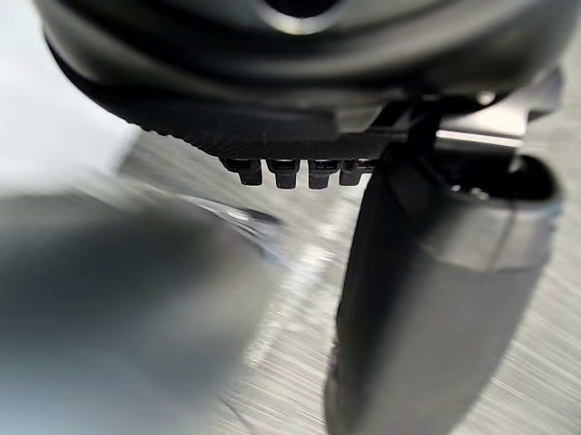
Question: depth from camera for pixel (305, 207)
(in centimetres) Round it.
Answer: 64 centimetres

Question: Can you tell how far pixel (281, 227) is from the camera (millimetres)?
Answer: 638 millimetres

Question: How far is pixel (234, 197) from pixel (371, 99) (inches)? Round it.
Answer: 24 inches

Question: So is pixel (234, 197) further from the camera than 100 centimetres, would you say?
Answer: no

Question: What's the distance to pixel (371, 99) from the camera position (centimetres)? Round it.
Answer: 4 centimetres

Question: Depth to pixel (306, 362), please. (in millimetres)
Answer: 669 millimetres

